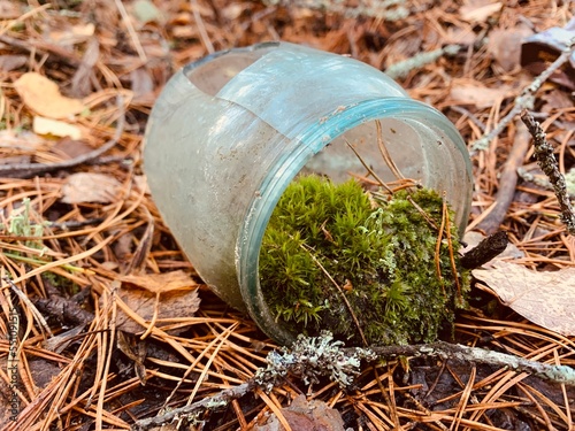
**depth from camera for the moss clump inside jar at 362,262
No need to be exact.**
273 mm

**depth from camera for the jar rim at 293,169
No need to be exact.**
254 mm

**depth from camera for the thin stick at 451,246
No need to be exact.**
282 mm

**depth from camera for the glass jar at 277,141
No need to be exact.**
263 mm

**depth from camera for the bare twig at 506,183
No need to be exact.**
339 mm

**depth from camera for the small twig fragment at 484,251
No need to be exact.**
274 mm

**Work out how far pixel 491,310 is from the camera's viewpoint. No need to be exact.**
288 mm

